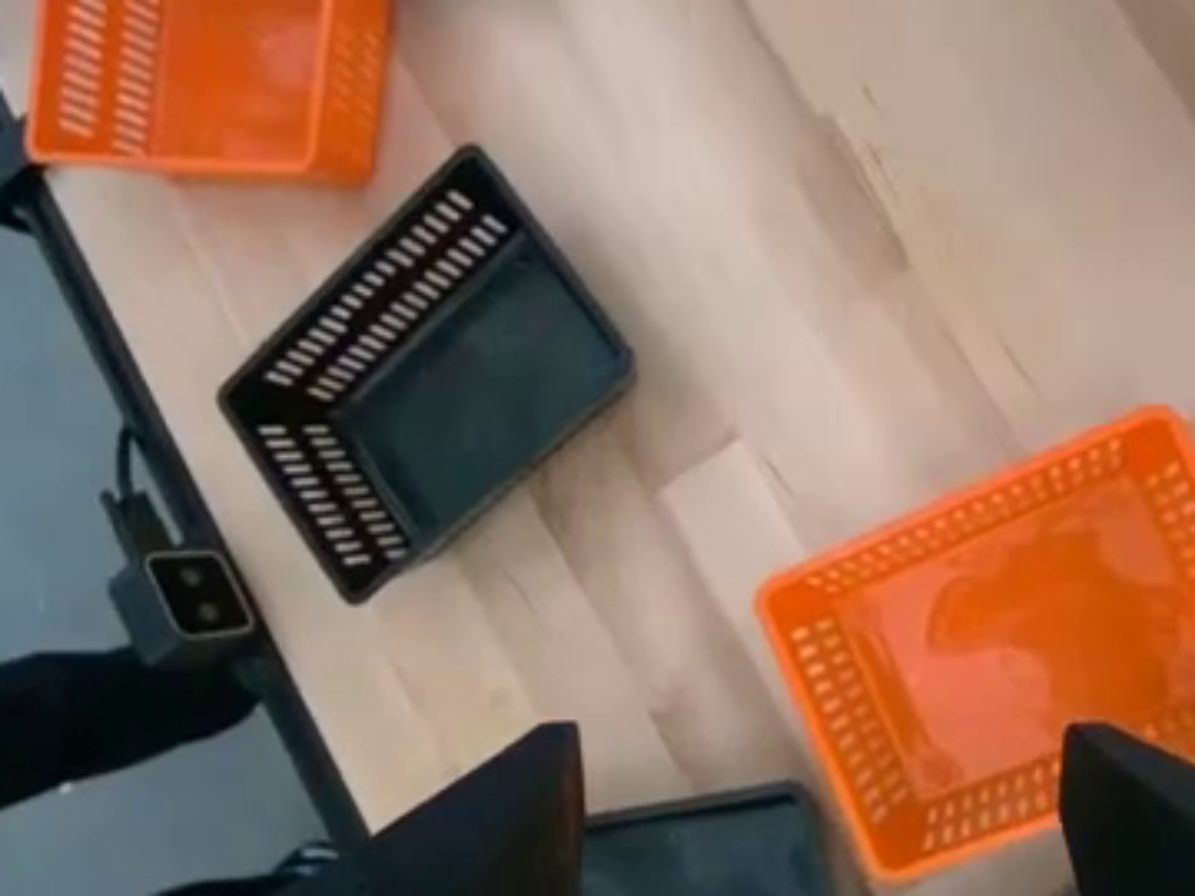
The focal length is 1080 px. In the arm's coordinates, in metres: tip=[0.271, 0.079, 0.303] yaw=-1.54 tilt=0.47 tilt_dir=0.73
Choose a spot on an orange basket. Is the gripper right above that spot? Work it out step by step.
Orange basket: pixel (1043, 605)
Where the gripper would land: (1026, 626)
Error right in the picture ≈ 0.006 m
Error up in the picture ≈ 0.008 m
Picture right, in the arm's axes = (cos(yaw), sin(yaw)) = (cos(-1.54), sin(-1.54)) = (0.031, -1.000)
Picture up, in the arm's axes = (-sin(yaw), cos(yaw)) = (1.000, 0.031)
Move = error right × picture right + error up × picture up = 0.006 × (0.031, -1.000) + 0.008 × (1.000, 0.031) = (0.008, -0.006) m
Goal = tip + move = (0.271, 0.079) + (0.008, -0.006) = (0.279, 0.073) m
Length of the move = √(0.008² + (-0.006)²) = 0.010 m
Lined up (within 0.02 m)? 0.010 < 0.02, so yes
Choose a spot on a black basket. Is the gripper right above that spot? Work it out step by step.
Black basket: pixel (446, 360)
Where the gripper would land: (1026, 626)
Error right in the picture ≈ -0.250 m
Error up in the picture ≈ 0.115 m
Picture right, in the arm's axes = (cos(yaw), sin(yaw)) = (cos(-1.54), sin(-1.54)) = (0.031, -1.000)
Picture up, in the arm's axes = (-sin(yaw), cos(yaw)) = (1.000, 0.031)
Move = error right × picture right + error up × picture up = -0.250 × (0.031, -1.000) + 0.115 × (1.000, 0.031) = (0.107, 0.254) m
Goal = tip + move = (0.271, 0.079) + (0.107, 0.254) = (0.378, 0.333) m
Length of the move = √(0.107² + 0.254²) = 0.276 m
Lined up (within 0.02 m)? 0.276 ≥ 0.02, so no
